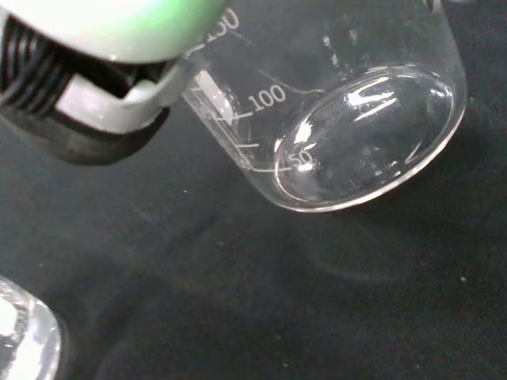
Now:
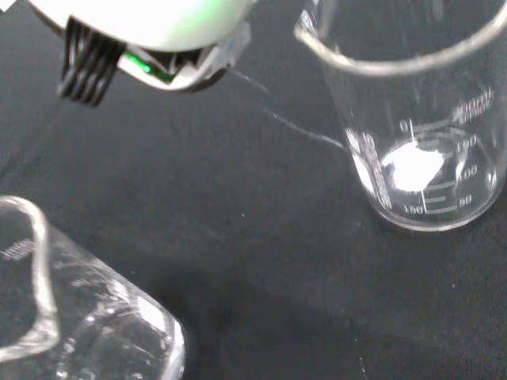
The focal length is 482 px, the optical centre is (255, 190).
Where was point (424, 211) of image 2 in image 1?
moved
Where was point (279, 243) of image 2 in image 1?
[215, 225]
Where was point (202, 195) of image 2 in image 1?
[147, 172]
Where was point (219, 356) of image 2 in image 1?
[95, 378]
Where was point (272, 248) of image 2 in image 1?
[205, 232]
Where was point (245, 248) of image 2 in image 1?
[174, 233]
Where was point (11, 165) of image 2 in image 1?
out of view
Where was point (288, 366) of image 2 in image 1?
out of view
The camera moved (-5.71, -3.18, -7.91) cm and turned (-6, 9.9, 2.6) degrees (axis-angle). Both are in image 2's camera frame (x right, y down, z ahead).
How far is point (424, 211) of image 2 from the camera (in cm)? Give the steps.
Match in image 1: it moved, so can't triangulate
Depth by eye: about 21.6 cm
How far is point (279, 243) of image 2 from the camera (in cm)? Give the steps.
Match in image 1: (215, 225)
Lens distortion: small
Corrected for the turn = (215, 225) rotated by (6, -9.9, -2.6) degrees = (130, 178)
Shift in x = 130 - 279 = -149 px
Pixels from centre = 130 - 255 = -125 px
Depth = (focal length * move right - pixels from centre * move ahead) / shift = (482 * (-5.71) - (-125) * (-7.91)) / (-149) = (-2752.22 - 988.75) / (-149) = -3740.97 / (-149) = 25.1 cm
